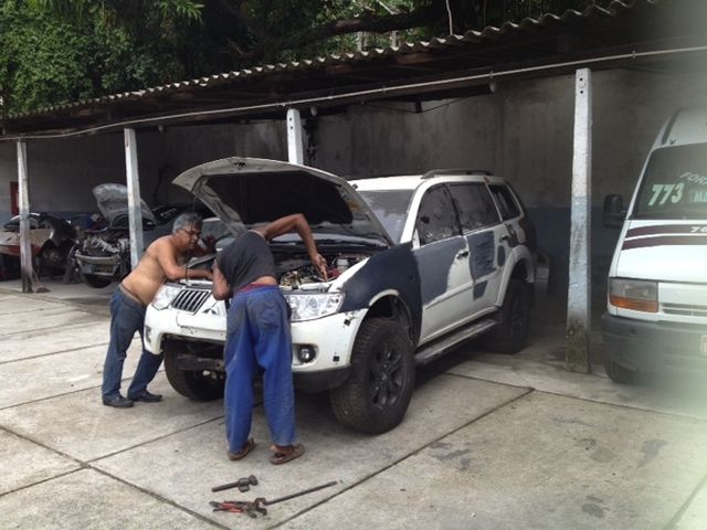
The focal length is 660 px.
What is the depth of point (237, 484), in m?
3.818
